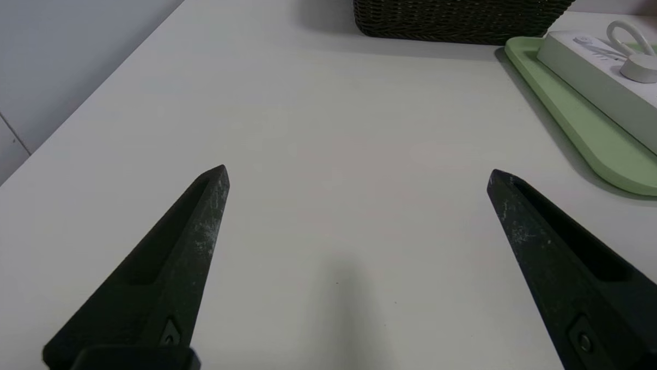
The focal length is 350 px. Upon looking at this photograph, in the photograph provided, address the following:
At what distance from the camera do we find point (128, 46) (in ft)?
1.33

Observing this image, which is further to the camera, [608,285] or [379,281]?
[379,281]

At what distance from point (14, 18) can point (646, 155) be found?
19.97 inches

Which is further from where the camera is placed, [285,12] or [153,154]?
[285,12]

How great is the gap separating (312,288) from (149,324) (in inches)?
5.15

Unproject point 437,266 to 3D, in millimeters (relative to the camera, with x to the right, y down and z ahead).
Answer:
(64, 48, 204)

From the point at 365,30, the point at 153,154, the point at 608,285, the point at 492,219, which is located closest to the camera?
the point at 608,285

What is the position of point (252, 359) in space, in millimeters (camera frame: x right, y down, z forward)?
(-35, 82, 163)

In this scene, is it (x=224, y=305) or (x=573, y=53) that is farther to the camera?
(x=573, y=53)

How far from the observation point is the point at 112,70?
0.38 metres

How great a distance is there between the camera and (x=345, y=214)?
230mm

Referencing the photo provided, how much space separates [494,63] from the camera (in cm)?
40.5

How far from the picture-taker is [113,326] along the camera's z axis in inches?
2.51

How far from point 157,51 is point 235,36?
90mm

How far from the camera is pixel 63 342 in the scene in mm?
61

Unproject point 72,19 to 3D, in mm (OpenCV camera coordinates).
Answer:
(-230, -148, 315)

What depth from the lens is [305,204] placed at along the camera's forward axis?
23.4cm

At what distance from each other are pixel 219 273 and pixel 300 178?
89 mm

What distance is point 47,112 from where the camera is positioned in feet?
0.97

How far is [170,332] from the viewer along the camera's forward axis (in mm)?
74

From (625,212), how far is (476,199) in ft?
0.35

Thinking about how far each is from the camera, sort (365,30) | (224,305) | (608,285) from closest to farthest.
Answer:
1. (608,285)
2. (224,305)
3. (365,30)

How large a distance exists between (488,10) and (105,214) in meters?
0.43
